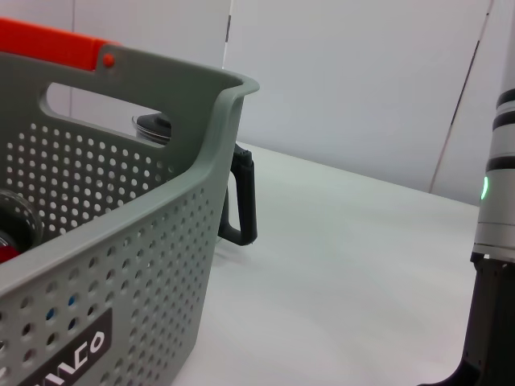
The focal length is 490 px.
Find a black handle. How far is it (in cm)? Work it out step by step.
Pixel: (242, 166)
Opposite edges: (236, 243), (251, 154)
Size in pixels = √((251 - 236)² + (243 - 154)²) = 90 px
Actual size ≈ 8.9 cm
Depth = focal length × actual size / size in pixels = 490 × 8.9 / 90 = 48.5 cm
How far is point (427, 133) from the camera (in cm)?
78.5
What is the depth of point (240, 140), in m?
0.90
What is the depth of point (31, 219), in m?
0.39
